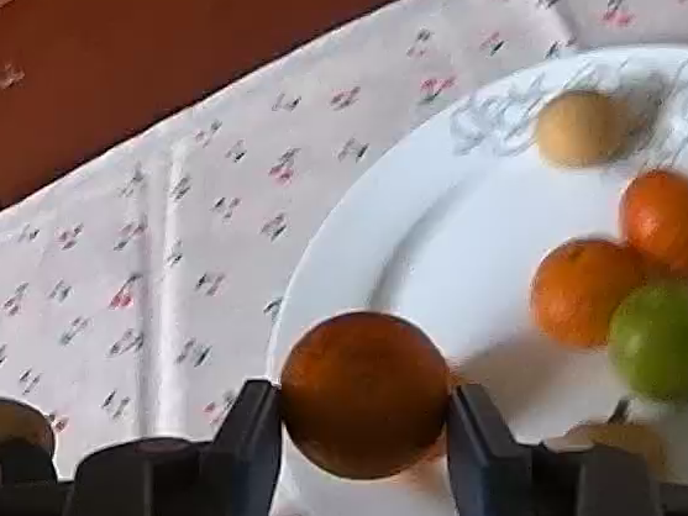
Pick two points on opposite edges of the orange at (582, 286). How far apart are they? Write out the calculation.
Physical size ≈ 3.2 cm
Opposite edges: (549, 337), (613, 241)
Apparent size = √((613 − 549)² + (337 − 241)²) = 115 px
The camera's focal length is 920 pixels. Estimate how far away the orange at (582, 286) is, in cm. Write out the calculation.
Distance = focal length × physical size ÷ apparent size = 920 × 3.2 ÷ 115 = 25.6 cm
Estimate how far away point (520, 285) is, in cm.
29.0
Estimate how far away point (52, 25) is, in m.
0.413
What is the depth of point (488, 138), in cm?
33.3
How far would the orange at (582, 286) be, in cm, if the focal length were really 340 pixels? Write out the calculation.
Distance = focal length × physical size ÷ apparent size = 340 × 3.2 ÷ 115 = 9.5 cm
